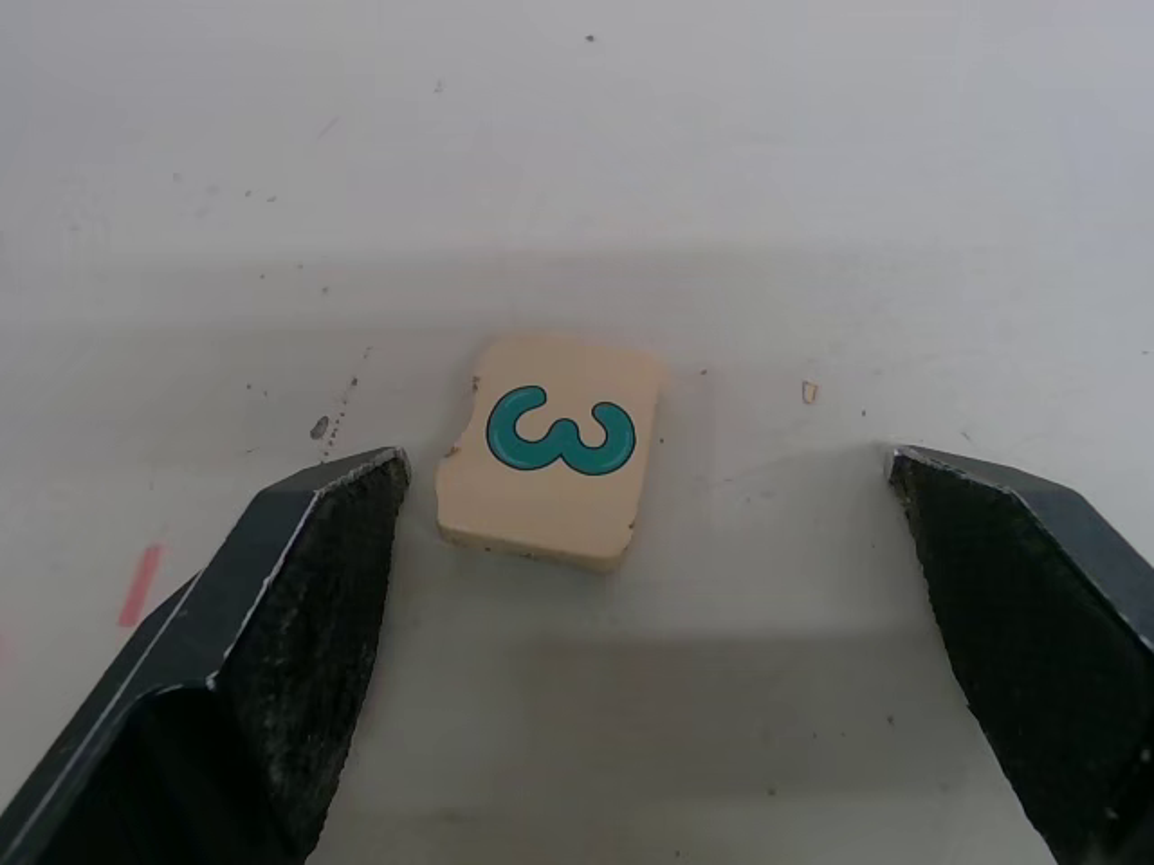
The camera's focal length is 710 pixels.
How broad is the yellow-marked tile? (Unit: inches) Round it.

About 1 inch

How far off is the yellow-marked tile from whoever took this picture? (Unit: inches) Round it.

About 4 inches

